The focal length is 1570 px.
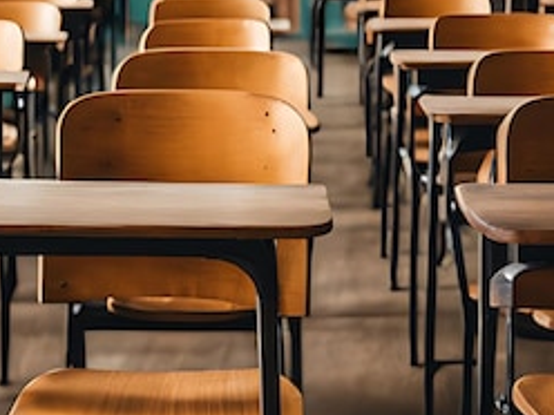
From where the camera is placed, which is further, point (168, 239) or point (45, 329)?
point (45, 329)

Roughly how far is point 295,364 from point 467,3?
3545mm

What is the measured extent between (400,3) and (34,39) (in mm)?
1609

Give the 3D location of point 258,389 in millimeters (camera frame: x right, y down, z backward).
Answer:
(-29, 275, -2390)

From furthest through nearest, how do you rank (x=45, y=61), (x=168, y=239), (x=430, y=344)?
(x=45, y=61)
(x=430, y=344)
(x=168, y=239)

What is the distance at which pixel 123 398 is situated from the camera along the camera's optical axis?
2357mm

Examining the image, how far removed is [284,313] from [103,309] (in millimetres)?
379

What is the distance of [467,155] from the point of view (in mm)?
4310

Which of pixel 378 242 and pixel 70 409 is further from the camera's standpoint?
pixel 378 242

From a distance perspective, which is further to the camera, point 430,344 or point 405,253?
point 405,253

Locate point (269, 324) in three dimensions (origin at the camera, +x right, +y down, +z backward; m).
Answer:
(-0.01, 0.16, -2.14)

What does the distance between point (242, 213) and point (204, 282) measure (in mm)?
407

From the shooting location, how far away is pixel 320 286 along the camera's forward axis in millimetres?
4838

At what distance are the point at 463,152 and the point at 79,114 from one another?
1494 mm

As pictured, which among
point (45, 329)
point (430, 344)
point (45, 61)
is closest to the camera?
point (430, 344)

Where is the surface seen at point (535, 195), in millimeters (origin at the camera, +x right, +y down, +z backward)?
(386, -19, -2384)

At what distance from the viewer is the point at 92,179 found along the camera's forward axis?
2.69 meters

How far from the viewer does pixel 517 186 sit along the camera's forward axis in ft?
8.07

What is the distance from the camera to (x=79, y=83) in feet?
21.8

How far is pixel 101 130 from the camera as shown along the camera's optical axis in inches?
106

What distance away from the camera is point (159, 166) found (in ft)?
8.89

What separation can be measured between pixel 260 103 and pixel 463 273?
2.30 ft

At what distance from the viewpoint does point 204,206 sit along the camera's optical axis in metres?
2.22
